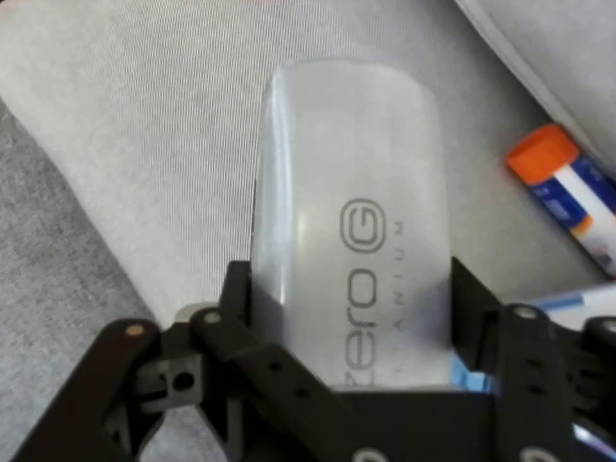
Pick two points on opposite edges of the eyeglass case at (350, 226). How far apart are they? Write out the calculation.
True size ≈ 6.4 cm
Edges: (253, 230), (449, 222)
Size in pixels = √((449 - 253)² + (230 - 222)²) = 196 px
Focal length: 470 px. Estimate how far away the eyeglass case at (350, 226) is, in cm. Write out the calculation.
Depth = focal length · true size / size in pixels = 470 · 6.4 / 196 = 15.3 cm
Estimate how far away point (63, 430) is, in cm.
8.3
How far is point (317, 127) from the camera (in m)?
0.15
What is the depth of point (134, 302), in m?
0.46
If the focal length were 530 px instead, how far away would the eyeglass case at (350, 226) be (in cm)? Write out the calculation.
Depth = focal length · true size / size in pixels = 530 · 6.4 / 196 = 17.3 cm
